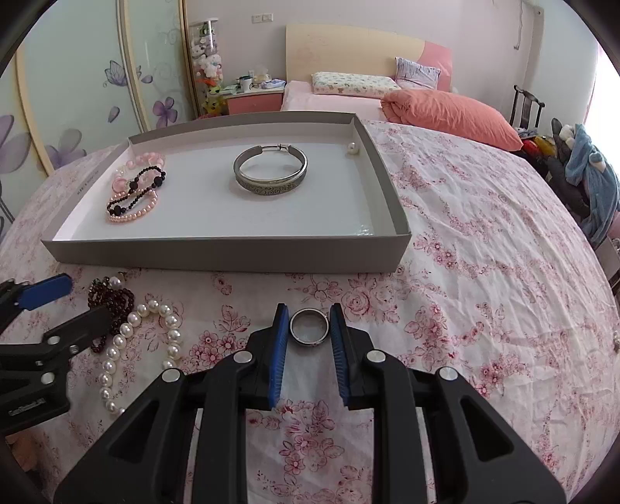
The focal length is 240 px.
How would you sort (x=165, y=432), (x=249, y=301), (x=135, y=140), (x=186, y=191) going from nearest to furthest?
(x=165, y=432), (x=249, y=301), (x=186, y=191), (x=135, y=140)

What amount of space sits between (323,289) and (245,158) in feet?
0.510

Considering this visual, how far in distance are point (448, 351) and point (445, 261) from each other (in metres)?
0.068

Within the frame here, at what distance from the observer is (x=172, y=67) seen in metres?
1.233

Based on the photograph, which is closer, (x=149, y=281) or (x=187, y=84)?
(x=149, y=281)

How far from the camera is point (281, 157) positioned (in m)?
0.234

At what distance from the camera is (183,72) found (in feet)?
4.620

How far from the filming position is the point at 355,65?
1529 millimetres

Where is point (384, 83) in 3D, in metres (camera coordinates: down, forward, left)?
(-1.273, 1.415, -0.567)

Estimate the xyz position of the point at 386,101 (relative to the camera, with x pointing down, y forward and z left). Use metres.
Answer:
(-0.875, 1.147, -0.451)

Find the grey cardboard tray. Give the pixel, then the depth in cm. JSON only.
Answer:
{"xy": [232, 254], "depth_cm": 12.8}

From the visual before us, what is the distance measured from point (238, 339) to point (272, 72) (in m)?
2.209

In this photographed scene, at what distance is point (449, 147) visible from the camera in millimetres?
287

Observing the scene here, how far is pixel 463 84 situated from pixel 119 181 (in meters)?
2.753

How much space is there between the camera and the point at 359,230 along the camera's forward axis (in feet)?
0.556

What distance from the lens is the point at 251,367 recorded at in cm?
7.3

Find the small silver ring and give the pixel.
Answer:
(309, 327)

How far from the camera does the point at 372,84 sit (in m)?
1.373

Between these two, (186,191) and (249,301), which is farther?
(186,191)
